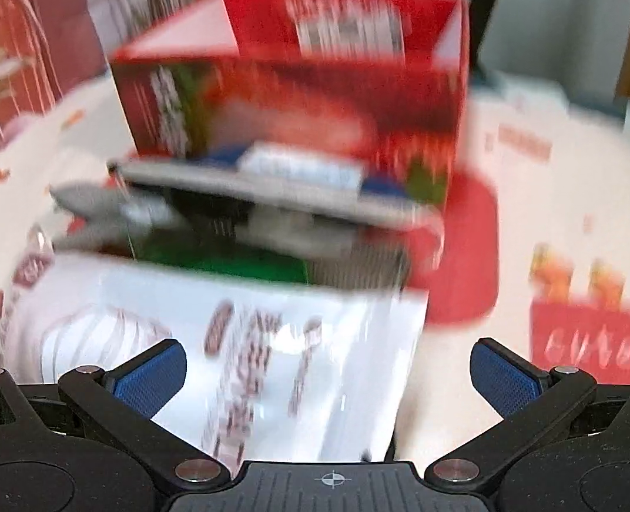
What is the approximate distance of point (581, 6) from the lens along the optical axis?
840 millimetres

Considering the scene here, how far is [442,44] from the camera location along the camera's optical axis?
1.455 feet

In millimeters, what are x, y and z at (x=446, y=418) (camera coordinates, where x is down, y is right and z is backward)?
(96, 77, -238)

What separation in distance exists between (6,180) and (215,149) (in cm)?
31.1

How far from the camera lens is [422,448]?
8.95 inches

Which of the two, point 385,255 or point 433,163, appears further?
point 433,163

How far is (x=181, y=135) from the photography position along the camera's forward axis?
15.09 inches

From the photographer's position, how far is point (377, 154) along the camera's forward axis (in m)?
0.335

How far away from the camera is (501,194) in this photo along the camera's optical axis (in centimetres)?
36.5

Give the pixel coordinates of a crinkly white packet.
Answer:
[254,357]

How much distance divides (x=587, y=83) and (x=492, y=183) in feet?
2.403

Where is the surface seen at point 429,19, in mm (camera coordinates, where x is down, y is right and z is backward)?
(-267, 128, -434)

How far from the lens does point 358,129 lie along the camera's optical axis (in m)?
0.323

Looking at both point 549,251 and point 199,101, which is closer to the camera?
point 549,251

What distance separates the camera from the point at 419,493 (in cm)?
5.3

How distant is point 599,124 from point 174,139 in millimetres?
486

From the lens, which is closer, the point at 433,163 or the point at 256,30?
the point at 433,163

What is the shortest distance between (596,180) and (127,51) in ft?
1.555
